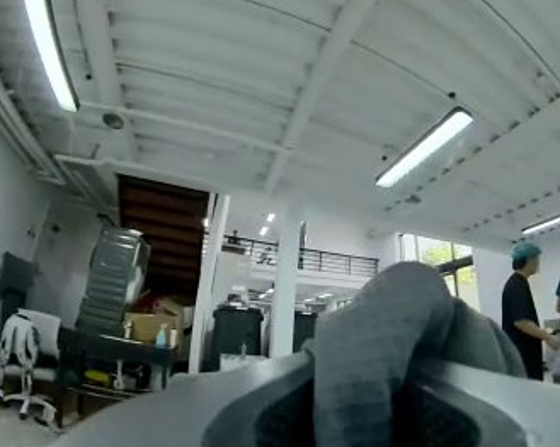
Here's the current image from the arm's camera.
Estimate depth: the spot at pixel (130, 269).
2.89 metres

What distance separates the spot at pixel (402, 123) from the camera?
2.09 metres

distance camera the spot at pixel (509, 114)
1.62 metres

